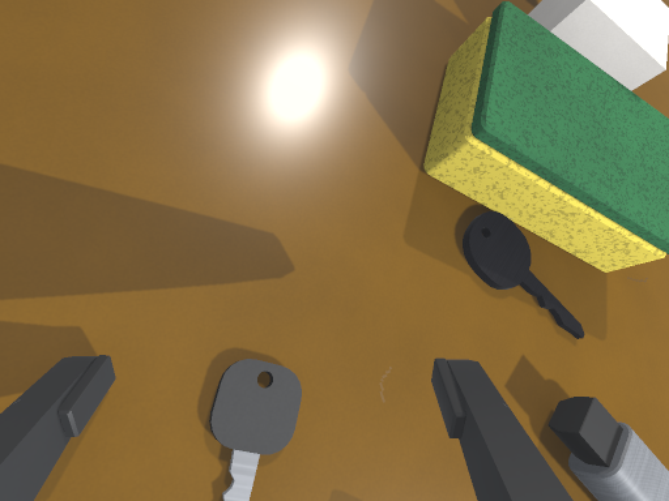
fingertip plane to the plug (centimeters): 1.5
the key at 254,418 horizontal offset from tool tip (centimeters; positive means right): -0.6
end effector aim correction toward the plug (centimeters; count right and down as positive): (9.4, 4.6)
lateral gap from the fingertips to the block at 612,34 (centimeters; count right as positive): 11.5
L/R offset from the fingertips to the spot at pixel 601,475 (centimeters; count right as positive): 9.1
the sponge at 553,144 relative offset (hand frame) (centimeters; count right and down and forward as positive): (8.2, -3.5, 6.0)
